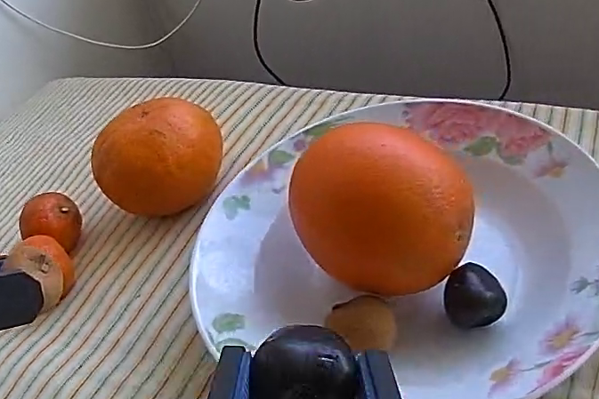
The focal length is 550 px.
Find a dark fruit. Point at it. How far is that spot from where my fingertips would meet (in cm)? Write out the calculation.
Where the fingertips would meet: pixel (300, 378), depth ≈ 12.9 cm
Dark fruit: pixel (303, 374), depth ≈ 10.5 cm
Ahead = object depth - fingertip depth = 10.5 - 12.9 = -2.4 cm
Right of the fingertips ≈ 0.0 cm
Down from the fingertips ≈ -0.8 cm
Total distance = sqrt(ahead^2 + right^2 + down^2) = sqrt((-2.4)^2 + 0.0^2 + (-0.8)^2) = 2.5 cm
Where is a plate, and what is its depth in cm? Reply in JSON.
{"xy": [578, 191], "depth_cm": 20.6}
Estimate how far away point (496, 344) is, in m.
0.181
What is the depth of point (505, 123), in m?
0.242
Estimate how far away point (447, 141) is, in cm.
25.6
